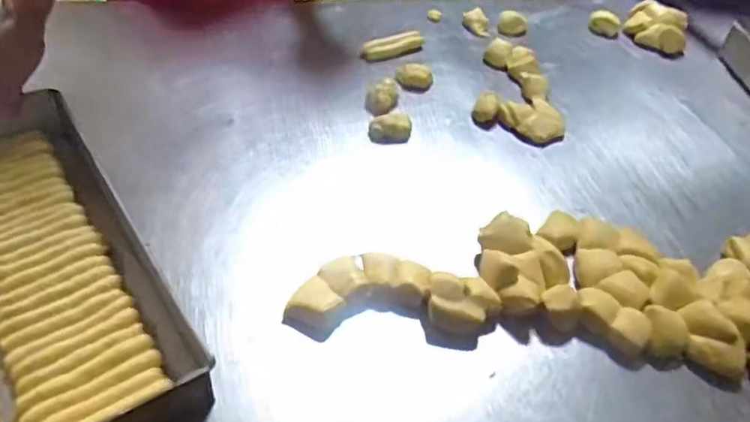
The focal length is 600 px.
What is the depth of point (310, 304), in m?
0.541
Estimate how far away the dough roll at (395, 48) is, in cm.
89.4
